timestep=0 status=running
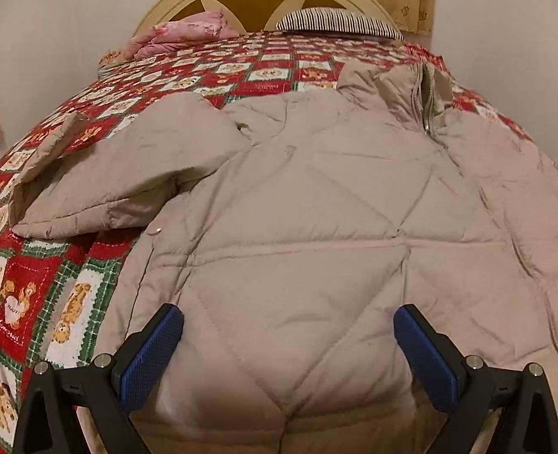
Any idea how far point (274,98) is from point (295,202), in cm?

16.4 cm

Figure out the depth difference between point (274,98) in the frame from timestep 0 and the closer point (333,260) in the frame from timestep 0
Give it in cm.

13.6 cm

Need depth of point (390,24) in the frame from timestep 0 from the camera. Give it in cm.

109.7 cm

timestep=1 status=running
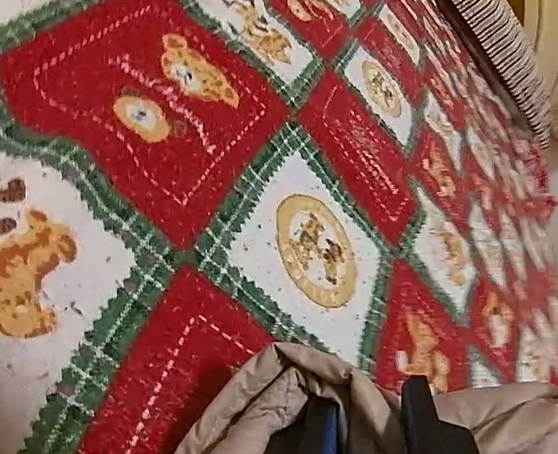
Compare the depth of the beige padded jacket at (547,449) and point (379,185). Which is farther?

point (379,185)

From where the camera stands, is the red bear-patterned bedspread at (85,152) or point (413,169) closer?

the red bear-patterned bedspread at (85,152)

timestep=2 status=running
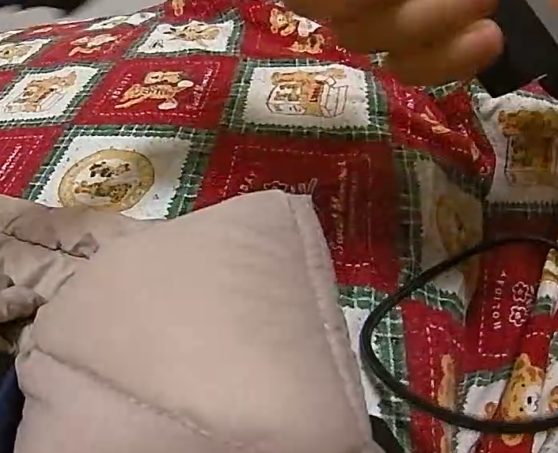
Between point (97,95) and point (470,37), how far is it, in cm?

25.8 cm

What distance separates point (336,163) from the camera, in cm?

23.9 cm

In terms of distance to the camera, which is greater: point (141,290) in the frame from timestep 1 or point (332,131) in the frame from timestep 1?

point (332,131) in the frame from timestep 1

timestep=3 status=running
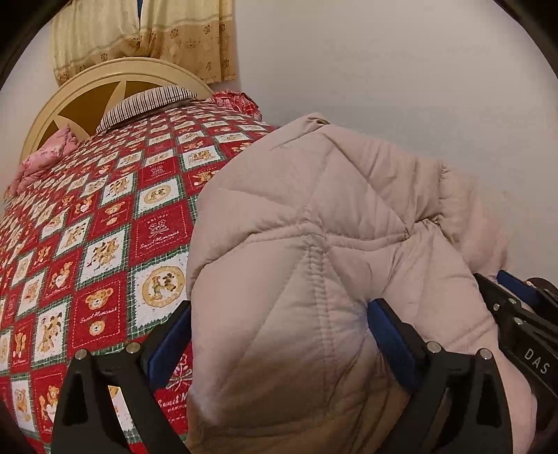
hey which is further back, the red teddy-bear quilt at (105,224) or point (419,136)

point (419,136)

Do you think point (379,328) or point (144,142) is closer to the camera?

point (379,328)

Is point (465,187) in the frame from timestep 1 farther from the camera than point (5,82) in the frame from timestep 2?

yes

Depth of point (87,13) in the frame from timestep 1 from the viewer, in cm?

14.6 cm

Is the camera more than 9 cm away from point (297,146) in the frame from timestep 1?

yes

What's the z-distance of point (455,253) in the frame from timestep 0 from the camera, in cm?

11.7 cm

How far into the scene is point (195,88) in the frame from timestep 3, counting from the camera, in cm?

116.4 cm

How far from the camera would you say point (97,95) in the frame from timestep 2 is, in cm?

30.9 cm

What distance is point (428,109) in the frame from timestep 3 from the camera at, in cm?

72.1 cm

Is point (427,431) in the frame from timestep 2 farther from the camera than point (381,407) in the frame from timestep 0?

yes

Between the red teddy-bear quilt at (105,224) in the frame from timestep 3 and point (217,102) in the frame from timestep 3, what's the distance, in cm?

127.0 cm

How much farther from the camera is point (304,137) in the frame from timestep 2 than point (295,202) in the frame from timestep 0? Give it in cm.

11.8 cm

